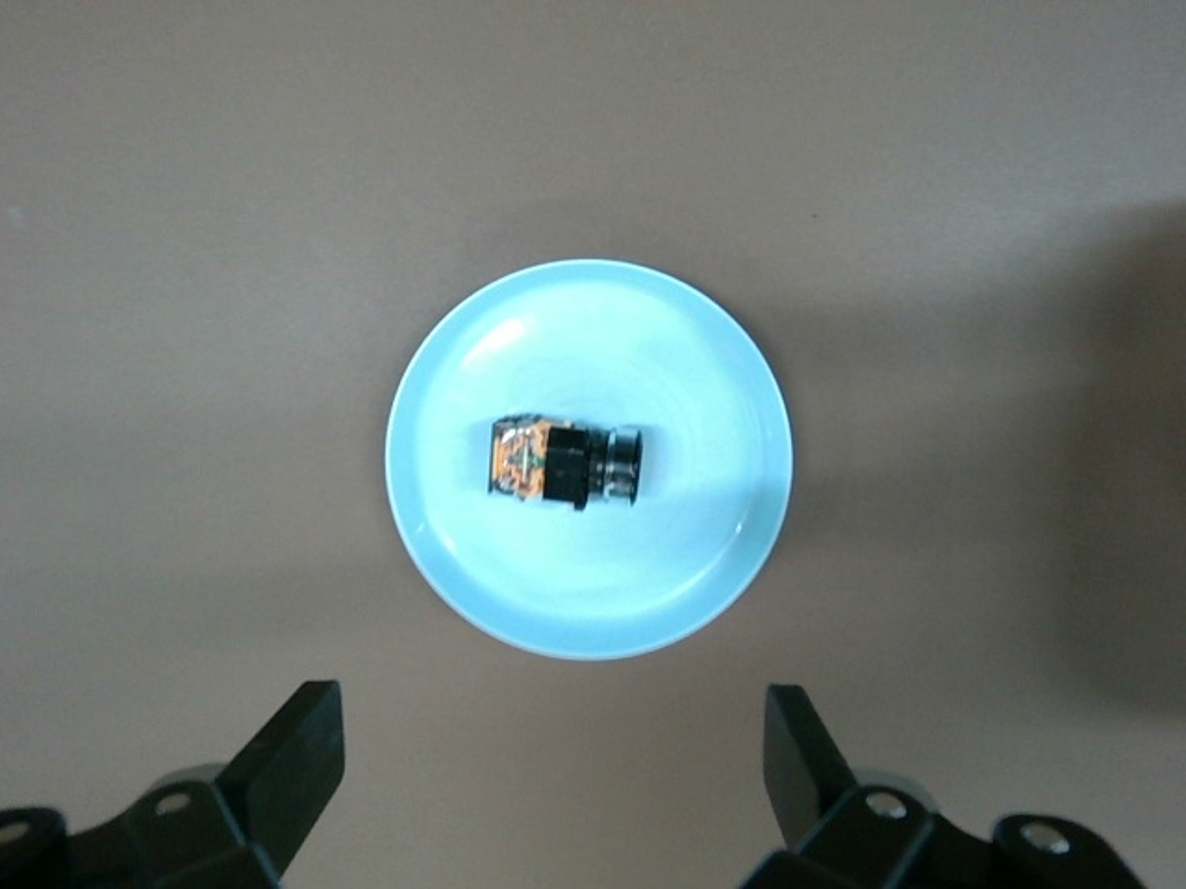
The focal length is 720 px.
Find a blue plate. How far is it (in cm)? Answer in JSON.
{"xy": [606, 343], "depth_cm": 32.9}
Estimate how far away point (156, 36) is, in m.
0.316
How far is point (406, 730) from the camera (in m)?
0.373
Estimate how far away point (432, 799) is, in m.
0.380
